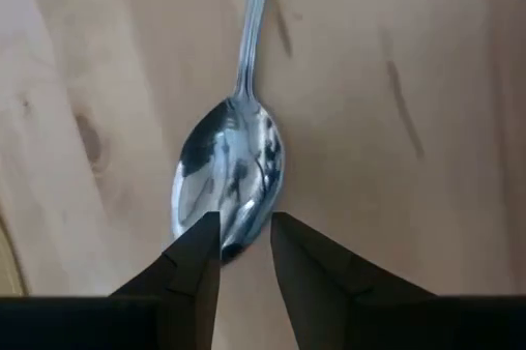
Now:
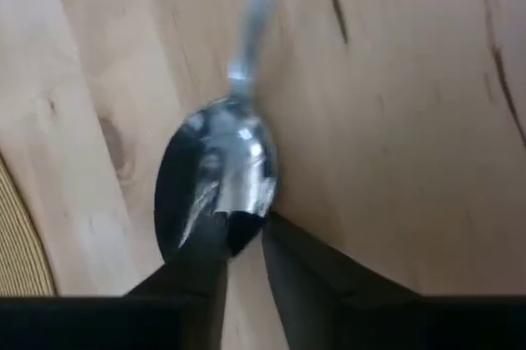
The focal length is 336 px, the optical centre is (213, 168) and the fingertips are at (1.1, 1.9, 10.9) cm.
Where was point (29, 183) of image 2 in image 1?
out of view
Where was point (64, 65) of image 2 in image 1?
[41, 70]
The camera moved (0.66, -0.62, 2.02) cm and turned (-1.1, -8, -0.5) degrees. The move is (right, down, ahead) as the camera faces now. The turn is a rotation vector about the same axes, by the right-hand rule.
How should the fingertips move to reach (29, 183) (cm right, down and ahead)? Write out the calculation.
Match in image 1: out of view, so can't triangulate
Estimated depth ~ 17.9 cm
Right of the camera = (x - centre x) * depth / focal length = (29 - 213) * 17.9 / 336 = -9.8 cm
Down from the camera = (y - centre y) * depth / focal length = (183 - 168) * 17.9 / 336 = 0.8 cm
Offset = (right, down, depth) - fingertips = (-9.8, 0.8, 17.9) - (1.1, 1.9, 10.9) = (-10.9, -1.1, 7.0) cm
Would closing now pinch that exact spot? no
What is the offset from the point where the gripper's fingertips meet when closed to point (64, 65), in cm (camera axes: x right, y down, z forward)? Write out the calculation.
Match in image 1: (41, 70)
Lens distortion: small
Corrected for the turn = (41, 70) rotated by (1.1, 8, 0.5) degrees = (97, 68)
Parallax in x = 97 - 64 = 33 px
Pixels from centre = 97 - 213 = -116 px
Depth = (focal length * move right - pixels from centre * move ahead) / parallax = (336 * 0.66 - (-116) * 2.02) / 33 = (221.76 - (-234.32)) / 33 = 456.08 / 33 = 13.8 cm
Right of the camera = (x - centre x) * depth / focal length = (64 - 213) * 13.8 / 336 = -6.1 cm
Down from the camera = (y - centre y) * depth / focal length = (65 - 168) * 13.8 / 336 = -4.2 cm
Offset = (right, down, depth) - fingertips = (-6.1, -4.2, 13.8) - (1.1, 1.9, 10.9) = (-7.2, -6.1, 2.9) cm
Would closing now pinch that exact spot? no
